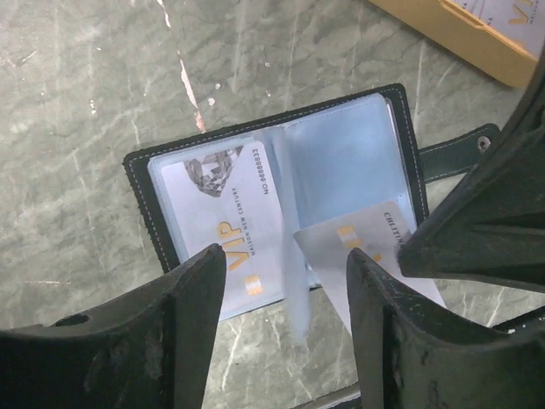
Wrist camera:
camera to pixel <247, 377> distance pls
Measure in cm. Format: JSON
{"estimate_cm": 23.4}
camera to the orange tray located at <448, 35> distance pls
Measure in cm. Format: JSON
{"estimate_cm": 19.1}
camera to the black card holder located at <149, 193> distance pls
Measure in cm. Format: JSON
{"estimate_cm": 20.1}
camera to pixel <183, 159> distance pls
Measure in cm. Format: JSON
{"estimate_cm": 19.7}
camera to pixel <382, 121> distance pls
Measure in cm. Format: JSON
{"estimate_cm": 20.8}
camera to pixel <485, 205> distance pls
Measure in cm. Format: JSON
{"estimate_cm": 13.1}
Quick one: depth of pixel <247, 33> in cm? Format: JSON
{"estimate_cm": 20.2}
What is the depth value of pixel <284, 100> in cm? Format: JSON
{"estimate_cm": 20.9}
